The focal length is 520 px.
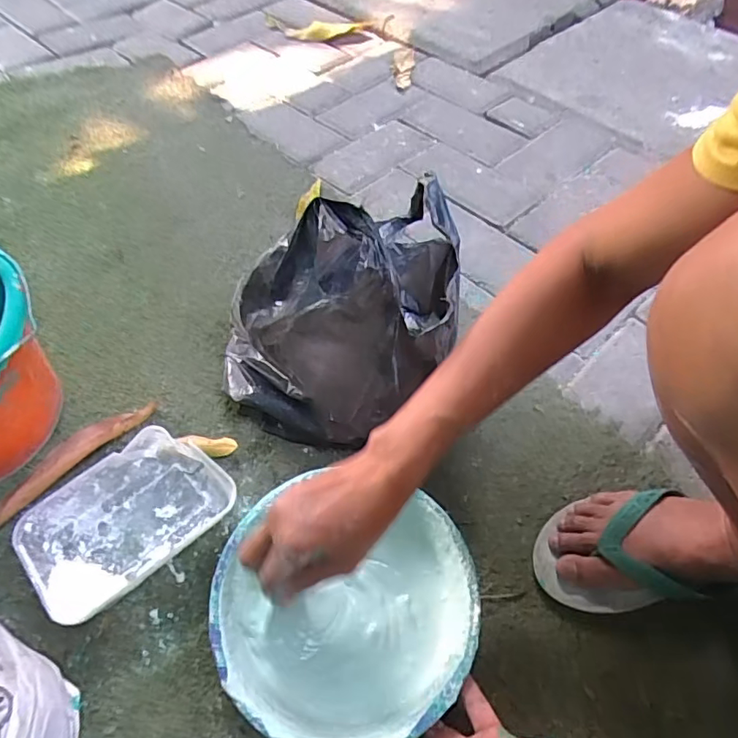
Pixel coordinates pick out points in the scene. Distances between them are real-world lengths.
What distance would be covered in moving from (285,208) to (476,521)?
510 mm

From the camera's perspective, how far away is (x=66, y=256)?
0.686 m

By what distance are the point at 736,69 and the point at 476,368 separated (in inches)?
42.83

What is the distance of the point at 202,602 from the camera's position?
0.454 metres

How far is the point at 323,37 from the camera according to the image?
1106 millimetres

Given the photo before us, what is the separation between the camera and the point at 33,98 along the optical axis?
0.918 meters

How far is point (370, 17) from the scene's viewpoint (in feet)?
3.694

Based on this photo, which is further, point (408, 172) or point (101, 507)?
point (408, 172)

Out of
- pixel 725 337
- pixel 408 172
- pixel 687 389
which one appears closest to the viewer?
pixel 725 337

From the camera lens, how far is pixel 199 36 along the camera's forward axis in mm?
1109

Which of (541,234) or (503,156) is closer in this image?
(541,234)

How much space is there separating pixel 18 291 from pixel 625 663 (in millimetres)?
601

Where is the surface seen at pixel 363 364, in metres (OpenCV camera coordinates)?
(-0.005, -0.004, 0.462)

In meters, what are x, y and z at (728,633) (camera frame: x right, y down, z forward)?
(0.314, 0.230, 0.454)

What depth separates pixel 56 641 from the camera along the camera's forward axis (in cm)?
42.7

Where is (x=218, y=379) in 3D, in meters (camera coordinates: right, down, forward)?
(-0.168, 0.012, 0.583)

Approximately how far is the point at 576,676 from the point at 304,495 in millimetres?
288

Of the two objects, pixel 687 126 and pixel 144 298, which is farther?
pixel 687 126

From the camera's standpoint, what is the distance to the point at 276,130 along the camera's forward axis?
2.887 ft

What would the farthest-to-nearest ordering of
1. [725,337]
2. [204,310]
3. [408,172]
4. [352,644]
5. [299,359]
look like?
1. [408,172]
2. [204,310]
3. [299,359]
4. [352,644]
5. [725,337]

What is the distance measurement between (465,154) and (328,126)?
245 millimetres

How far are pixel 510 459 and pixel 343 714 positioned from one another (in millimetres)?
279

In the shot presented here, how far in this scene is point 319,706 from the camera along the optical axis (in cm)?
38.0
